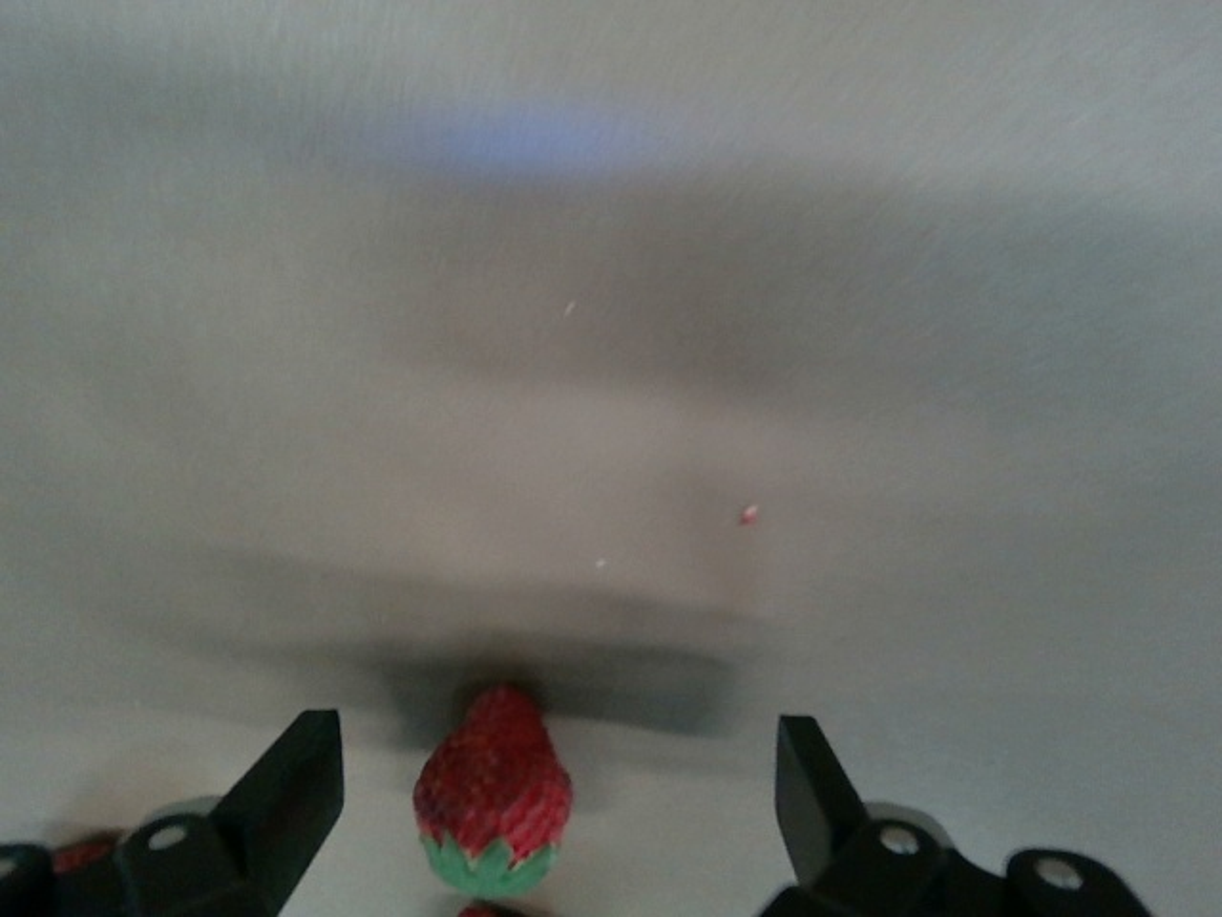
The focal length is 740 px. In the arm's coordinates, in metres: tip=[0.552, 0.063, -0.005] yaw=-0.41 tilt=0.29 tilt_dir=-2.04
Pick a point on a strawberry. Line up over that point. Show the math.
Strawberry: pixel (493, 788)
Where the gripper would land: (567, 730)
Offset right in the picture ≈ -0.013 m
Offset up in the picture ≈ 0.007 m, after correcting for the viewing angle (in raw pixels, the point is below the landing spot)
Picture right, in the arm's axes = (cos(yaw), sin(yaw)) = (cos(-0.41), sin(-0.41)) = (0.917, -0.399)
Picture up, in the arm's axes = (-sin(yaw), cos(yaw)) = (0.399, 0.917)
Move = offset right * picture right + offset up * picture up = -0.013 * (0.917, -0.399) + 0.007 * (0.399, 0.917) = (-0.009, 0.012) m
New position = tip + move = (0.552, 0.063) + (-0.009, 0.012) = (0.543, 0.075) m
Length of the move = sqrt((-0.009)^2 + 0.012^2) = 0.015 m
Lined up already (within 0.02 m)? 0.015 < 0.02, so yes
